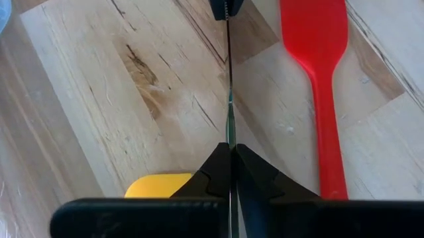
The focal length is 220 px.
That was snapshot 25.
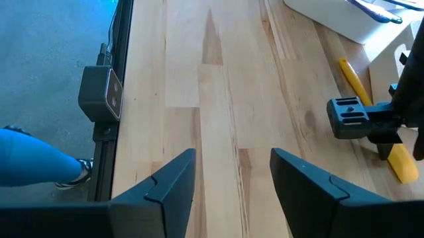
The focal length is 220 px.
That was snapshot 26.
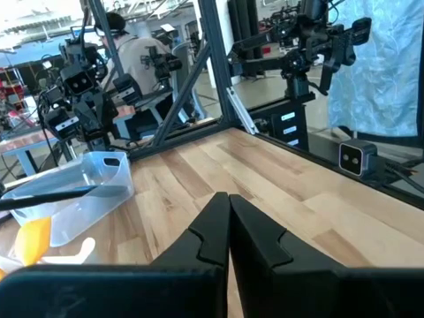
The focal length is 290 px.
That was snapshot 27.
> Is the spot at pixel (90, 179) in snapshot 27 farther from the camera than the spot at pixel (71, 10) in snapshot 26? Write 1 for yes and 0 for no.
0
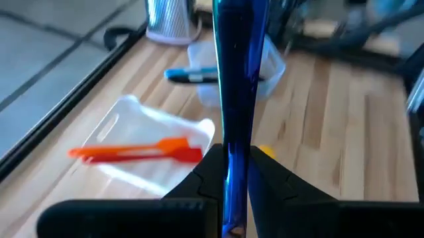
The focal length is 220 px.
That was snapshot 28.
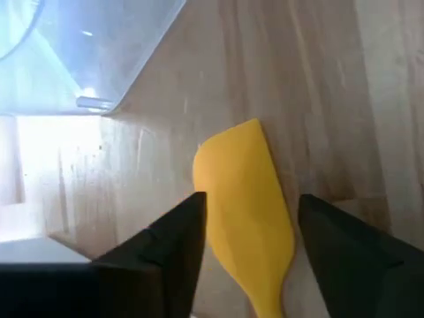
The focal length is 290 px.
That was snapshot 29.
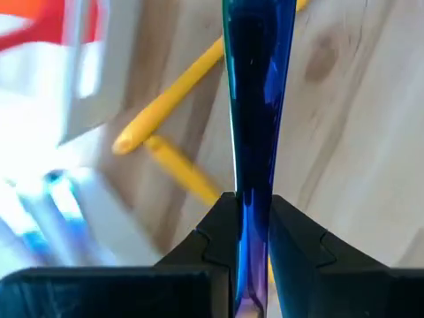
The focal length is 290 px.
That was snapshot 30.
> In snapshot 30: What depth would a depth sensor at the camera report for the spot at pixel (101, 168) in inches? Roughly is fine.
10 in
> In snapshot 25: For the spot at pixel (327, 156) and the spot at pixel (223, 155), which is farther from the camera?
The spot at pixel (327, 156)
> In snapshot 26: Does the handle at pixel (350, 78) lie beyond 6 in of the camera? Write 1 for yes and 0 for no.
1
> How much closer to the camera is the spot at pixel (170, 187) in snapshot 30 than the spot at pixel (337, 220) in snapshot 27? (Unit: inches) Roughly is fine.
4 in
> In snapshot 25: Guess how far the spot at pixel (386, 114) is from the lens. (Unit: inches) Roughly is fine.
5 in
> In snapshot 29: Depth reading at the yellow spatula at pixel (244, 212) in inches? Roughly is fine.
4 in
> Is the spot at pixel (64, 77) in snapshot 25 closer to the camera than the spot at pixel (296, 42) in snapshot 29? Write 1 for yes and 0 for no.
0
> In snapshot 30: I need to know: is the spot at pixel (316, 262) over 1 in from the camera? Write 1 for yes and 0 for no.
1
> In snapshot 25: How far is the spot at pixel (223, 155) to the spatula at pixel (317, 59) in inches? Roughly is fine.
3 in
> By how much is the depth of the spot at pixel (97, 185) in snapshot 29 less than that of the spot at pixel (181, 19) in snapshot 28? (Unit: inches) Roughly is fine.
17 in
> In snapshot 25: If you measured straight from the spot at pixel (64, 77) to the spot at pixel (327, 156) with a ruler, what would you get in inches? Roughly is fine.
7 in
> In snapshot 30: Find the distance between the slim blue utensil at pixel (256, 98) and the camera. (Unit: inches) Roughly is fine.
3 in
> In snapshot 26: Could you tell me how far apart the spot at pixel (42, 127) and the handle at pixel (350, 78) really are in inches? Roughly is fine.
48 in
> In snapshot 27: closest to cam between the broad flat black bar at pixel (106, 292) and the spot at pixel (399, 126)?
The broad flat black bar at pixel (106, 292)
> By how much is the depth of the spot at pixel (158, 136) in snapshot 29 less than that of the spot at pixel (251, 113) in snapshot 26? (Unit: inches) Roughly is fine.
6 in
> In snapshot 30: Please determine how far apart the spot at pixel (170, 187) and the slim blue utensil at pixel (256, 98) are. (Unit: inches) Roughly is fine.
7 in
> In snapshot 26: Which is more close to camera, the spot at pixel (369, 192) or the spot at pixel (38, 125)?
The spot at pixel (369, 192)
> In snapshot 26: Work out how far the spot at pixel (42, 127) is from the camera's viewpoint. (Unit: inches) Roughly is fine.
39 in
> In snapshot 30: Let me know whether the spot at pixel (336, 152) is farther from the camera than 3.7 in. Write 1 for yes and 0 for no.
1
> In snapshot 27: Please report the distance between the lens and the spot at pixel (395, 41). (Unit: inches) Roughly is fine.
71 in
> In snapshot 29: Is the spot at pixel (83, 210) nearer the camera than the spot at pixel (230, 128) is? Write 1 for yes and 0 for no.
0
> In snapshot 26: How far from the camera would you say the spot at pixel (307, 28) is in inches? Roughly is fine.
15 in
